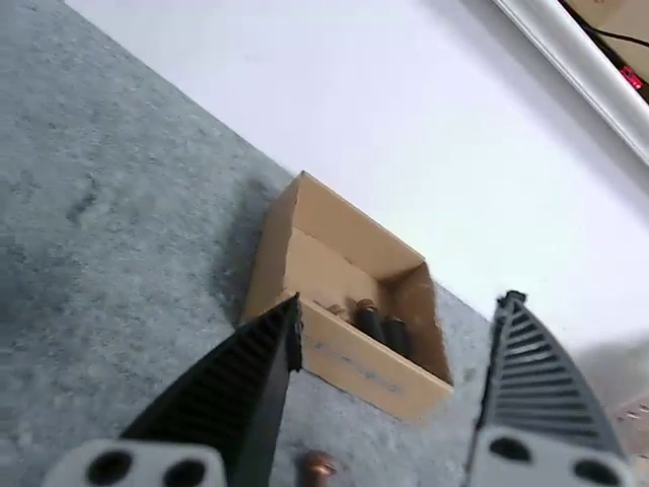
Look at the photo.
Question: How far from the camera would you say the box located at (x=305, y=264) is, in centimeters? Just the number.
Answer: 38.9

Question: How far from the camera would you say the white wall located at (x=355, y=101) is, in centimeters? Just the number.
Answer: 43.4

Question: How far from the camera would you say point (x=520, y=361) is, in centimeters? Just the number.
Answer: 9.4

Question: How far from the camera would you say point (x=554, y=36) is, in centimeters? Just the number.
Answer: 37.4

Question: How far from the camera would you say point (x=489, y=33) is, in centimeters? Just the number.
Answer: 39.3

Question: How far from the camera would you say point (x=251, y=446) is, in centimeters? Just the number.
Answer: 8.6

